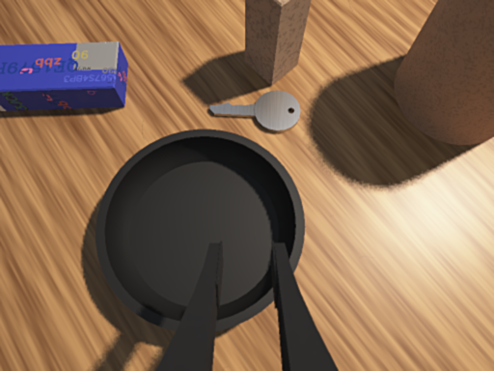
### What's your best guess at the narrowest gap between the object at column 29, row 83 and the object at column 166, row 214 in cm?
4.1

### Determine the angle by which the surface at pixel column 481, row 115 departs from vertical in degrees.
1

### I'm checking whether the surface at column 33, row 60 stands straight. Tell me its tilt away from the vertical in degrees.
90

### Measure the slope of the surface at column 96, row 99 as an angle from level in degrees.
90

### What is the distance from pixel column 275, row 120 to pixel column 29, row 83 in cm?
14.1

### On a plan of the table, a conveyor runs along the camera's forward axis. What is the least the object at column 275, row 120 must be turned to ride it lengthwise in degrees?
73

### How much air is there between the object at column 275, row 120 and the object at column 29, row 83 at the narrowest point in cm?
5.2

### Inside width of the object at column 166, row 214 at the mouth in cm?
9.4

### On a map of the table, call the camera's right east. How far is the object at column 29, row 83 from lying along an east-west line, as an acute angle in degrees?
3

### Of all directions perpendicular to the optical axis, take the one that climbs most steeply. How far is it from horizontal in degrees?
20

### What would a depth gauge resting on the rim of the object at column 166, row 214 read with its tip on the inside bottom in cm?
1.8

